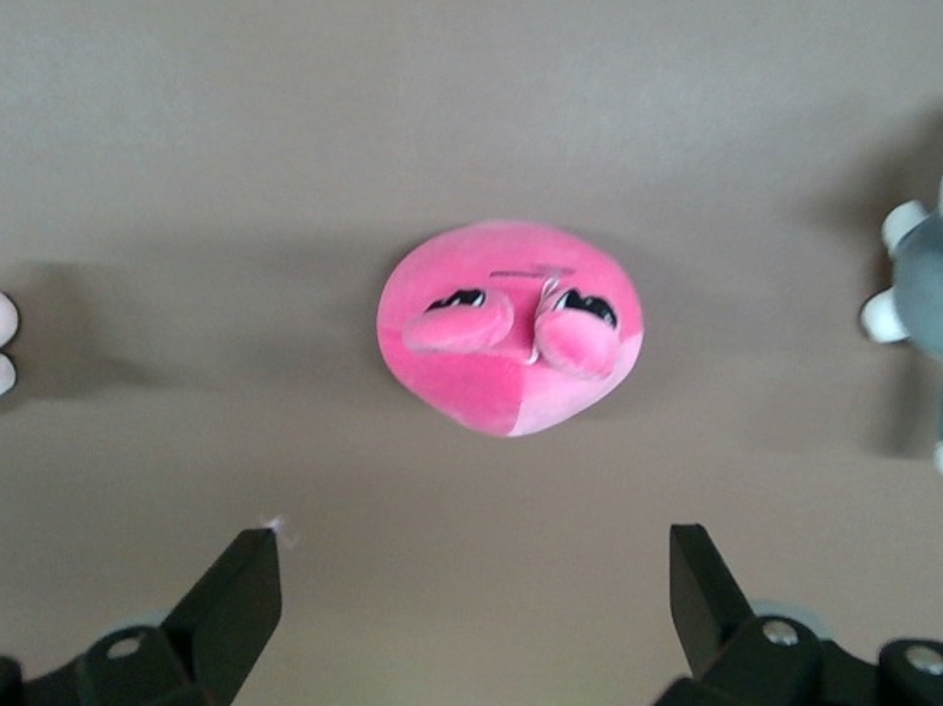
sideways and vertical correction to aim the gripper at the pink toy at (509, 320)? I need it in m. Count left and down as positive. [-0.007, -0.023]
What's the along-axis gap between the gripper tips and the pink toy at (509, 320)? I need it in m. 0.206
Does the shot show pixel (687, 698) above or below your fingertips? below
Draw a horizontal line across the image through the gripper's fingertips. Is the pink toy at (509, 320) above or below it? above
